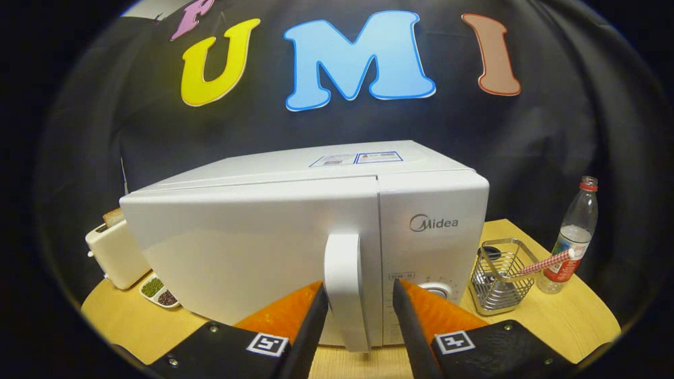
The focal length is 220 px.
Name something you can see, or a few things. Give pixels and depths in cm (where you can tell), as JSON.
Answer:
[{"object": "white toaster", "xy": [114, 253]}, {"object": "wire basket", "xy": [498, 274]}, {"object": "control panel", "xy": [431, 261], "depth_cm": 12.8}, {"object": "white microwave", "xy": [248, 247], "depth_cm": 14.3}, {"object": "plastic bottle", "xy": [575, 234]}]

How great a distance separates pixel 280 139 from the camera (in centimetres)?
50.9

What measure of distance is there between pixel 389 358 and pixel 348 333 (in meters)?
0.123

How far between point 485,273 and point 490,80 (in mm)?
475

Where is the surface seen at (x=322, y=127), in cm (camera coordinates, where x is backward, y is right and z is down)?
(-48.4, -3.6, -15.9)

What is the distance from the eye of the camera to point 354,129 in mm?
472

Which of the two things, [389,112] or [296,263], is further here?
[389,112]

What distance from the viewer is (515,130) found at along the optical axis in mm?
381

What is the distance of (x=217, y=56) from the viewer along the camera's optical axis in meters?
0.466

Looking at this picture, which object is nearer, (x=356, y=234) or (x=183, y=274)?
(x=356, y=234)

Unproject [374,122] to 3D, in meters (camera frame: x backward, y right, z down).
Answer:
(-0.459, 0.078, -0.168)

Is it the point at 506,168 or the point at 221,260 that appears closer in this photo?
the point at 221,260

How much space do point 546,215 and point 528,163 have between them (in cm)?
18.9

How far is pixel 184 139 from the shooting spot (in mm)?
545

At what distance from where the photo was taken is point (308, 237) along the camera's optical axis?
0.431ft

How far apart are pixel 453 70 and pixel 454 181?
17.73 inches

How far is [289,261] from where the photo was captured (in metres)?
0.141

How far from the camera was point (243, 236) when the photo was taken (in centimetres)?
14.0
